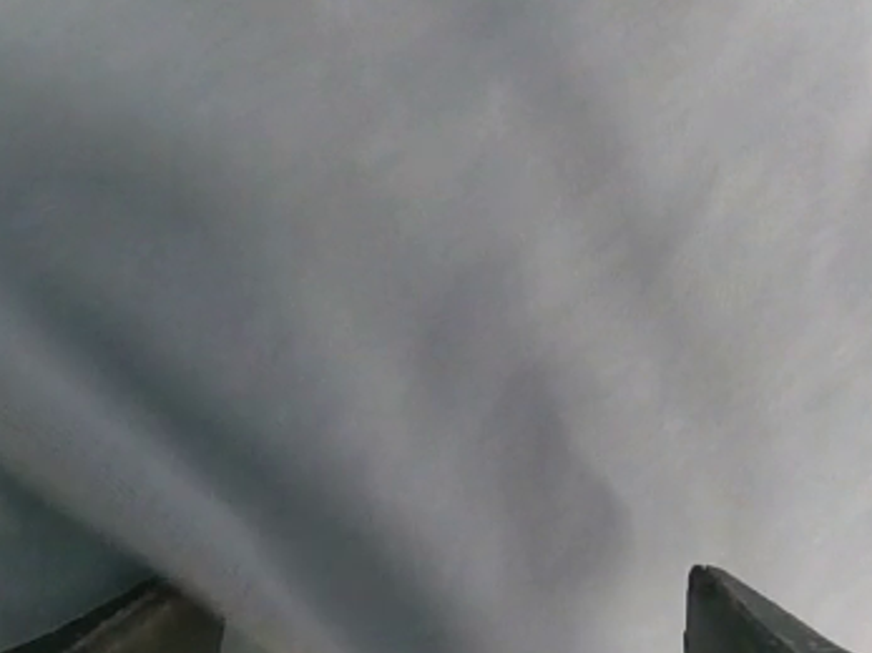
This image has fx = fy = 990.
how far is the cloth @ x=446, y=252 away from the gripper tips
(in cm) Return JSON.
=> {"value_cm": 4.9}
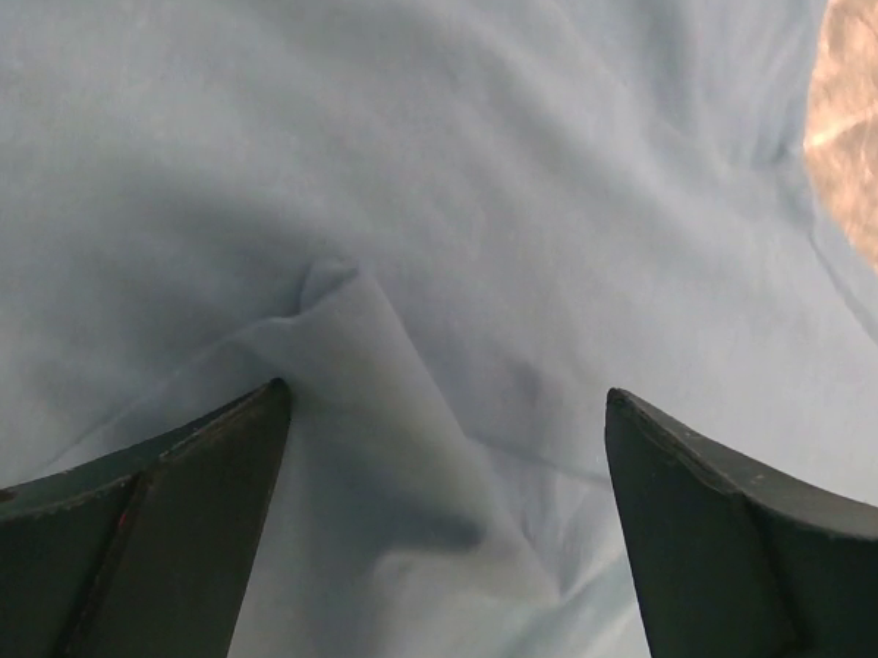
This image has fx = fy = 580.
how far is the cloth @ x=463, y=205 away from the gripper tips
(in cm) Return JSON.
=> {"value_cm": 6.0}
